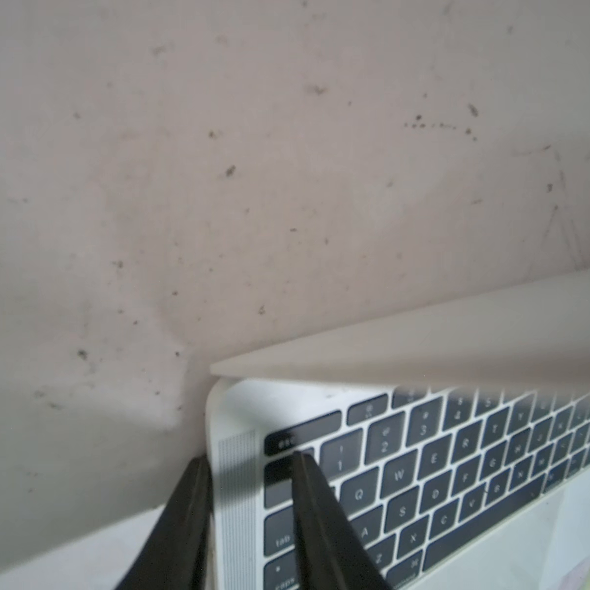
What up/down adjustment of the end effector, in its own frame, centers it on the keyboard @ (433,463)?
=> 30 millimeters down
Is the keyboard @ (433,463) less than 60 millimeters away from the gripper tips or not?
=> no
